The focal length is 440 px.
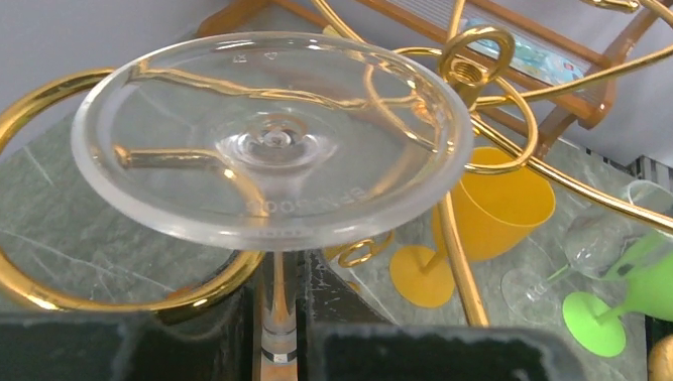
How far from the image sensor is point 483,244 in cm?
36.3

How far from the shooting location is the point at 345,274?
459 mm

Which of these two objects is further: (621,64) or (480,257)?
(621,64)

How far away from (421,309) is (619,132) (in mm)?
507

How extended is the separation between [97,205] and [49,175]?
6.2 centimetres

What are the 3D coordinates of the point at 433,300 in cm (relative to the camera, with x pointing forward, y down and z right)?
(46.8, 11.7, 10.1)

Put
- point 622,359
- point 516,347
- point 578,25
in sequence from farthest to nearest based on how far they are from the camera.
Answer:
point 578,25, point 622,359, point 516,347

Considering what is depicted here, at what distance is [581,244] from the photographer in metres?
0.43

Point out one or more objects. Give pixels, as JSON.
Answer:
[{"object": "wine glass", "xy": [271, 137]}, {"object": "yellow glass", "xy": [494, 213]}]

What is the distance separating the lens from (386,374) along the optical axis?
32mm

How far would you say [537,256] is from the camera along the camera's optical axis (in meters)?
0.55

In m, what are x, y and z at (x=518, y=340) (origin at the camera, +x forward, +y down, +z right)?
(0.035, 0.012, 0.014)

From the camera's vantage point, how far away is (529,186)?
0.39 m

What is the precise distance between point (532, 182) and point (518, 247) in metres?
0.19

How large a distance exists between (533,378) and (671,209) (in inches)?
17.40

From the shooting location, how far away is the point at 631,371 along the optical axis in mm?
485

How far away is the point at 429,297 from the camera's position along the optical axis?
46.8 cm

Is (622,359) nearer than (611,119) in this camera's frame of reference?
Yes
